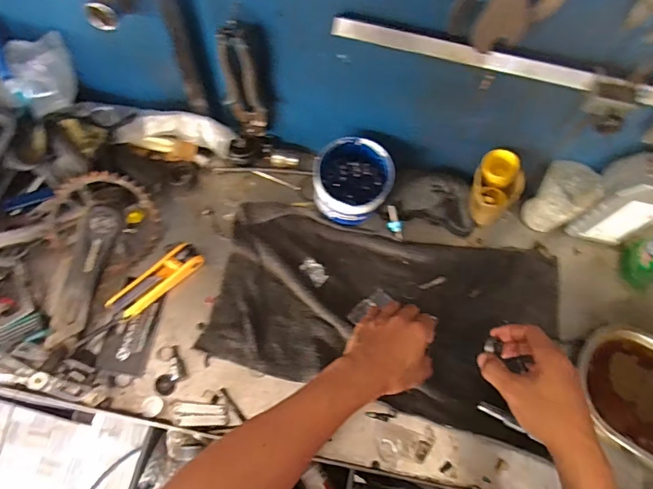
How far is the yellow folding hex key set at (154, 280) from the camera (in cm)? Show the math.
Edge pixels: (113, 314), (195, 250)
Real span ≈ 14.3 cm
Span in pixels = √((195 − 113)² + (314 − 250)²) = 104 px
Focal length ≈ 440 px
Distance from the camera = focal length × real span ÷ span in pixels = 440 × 14.3 ÷ 104 = 60.5 cm
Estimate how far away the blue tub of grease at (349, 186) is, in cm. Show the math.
Edge pixels: (354, 136), (354, 225)
Real span ≈ 12.7 cm
Span in pixels = 225 − 136 = 89 px
Distance from the camera = focal length × real span ÷ span in pixels = 440 × 12.7 ÷ 89 = 62.8 cm
